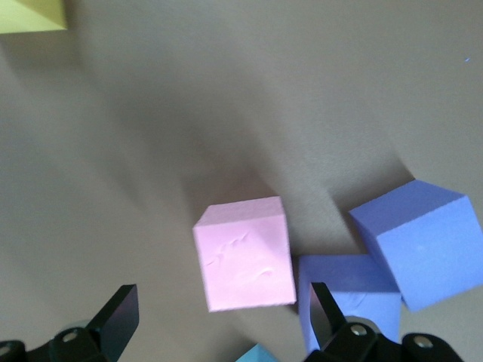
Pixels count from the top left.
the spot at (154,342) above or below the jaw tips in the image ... Below.
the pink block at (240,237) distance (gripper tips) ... 36 mm.
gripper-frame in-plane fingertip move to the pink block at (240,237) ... Right: 9 mm; up: 21 mm.
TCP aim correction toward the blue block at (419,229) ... Right: 123 mm; up: 27 mm.
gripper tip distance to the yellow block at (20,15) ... 235 mm.
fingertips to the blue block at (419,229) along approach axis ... 22 mm.
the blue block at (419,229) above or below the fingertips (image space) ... Above.
